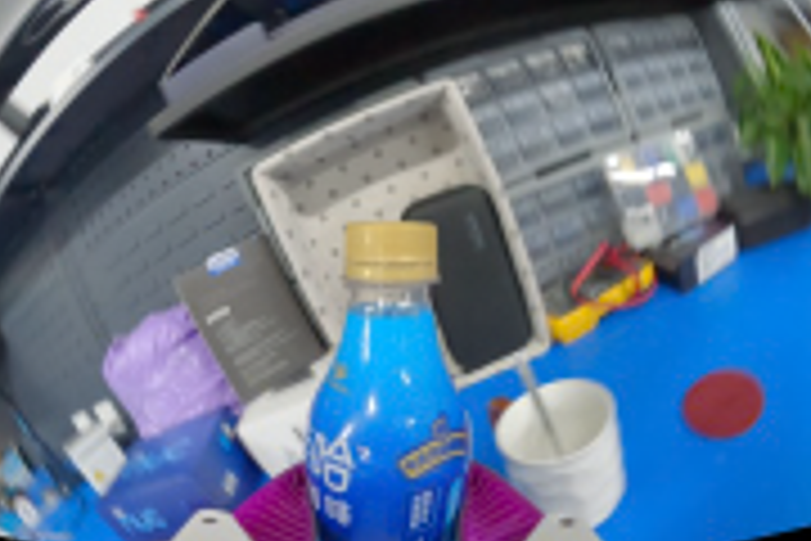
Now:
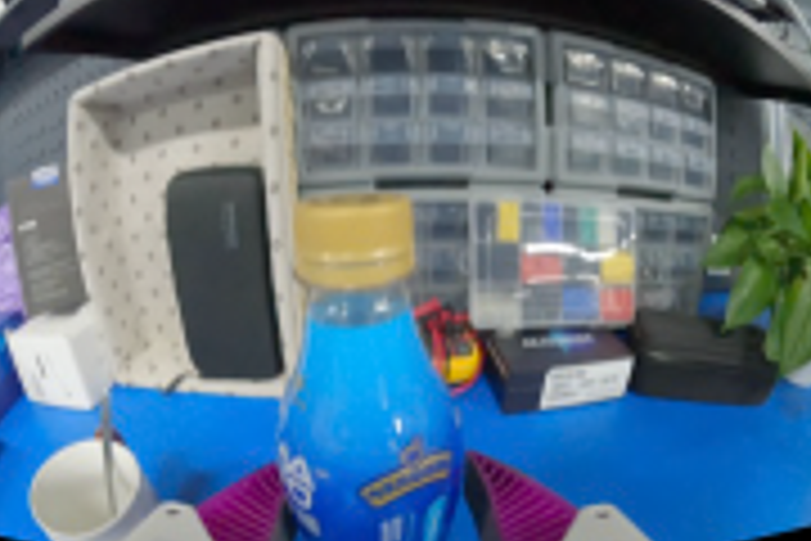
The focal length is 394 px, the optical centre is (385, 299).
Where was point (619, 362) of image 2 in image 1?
[727, 233]
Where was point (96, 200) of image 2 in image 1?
[310, 260]
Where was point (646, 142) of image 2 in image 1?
[672, 82]
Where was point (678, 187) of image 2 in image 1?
[701, 105]
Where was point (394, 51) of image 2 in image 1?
[508, 74]
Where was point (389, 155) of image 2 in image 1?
[536, 151]
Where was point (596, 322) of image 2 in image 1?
[700, 216]
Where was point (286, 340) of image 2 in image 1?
[536, 306]
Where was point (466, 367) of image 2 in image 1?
[648, 275]
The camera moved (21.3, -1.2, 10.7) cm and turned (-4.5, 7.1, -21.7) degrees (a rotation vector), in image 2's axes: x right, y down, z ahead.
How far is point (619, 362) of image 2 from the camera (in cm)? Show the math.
Same point in image 1: (727, 233)
Lens distortion: too large to triangulate
Depth by eye ≈ 33.8 cm
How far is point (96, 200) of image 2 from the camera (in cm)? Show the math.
Same point in image 1: (310, 260)
Lens distortion: too large to triangulate
Depth by eye ≈ 35.1 cm
